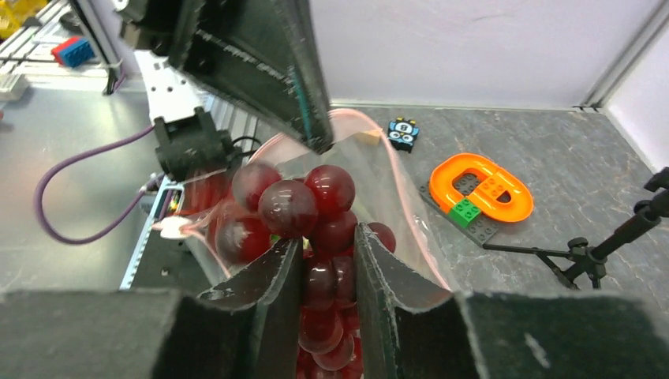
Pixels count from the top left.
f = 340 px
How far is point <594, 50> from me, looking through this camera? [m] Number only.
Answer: 0.664
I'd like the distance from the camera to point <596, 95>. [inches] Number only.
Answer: 28.7
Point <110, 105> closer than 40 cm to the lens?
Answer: no
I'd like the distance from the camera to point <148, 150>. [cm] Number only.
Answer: 57.1
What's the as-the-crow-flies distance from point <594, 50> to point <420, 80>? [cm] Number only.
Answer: 33.6
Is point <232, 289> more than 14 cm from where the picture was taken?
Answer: no
